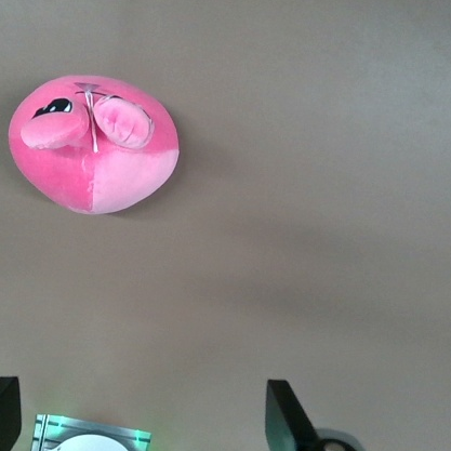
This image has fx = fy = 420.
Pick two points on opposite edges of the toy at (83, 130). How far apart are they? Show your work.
Real size ≈ 16.2 cm
Opposite edges: (39, 86), (147, 195)
Size in pixels = sqrt((147 - 39)^2 + (195 - 86)^2) = 153 px
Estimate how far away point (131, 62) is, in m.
0.51
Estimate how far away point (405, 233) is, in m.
0.60
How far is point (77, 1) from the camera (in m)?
0.49
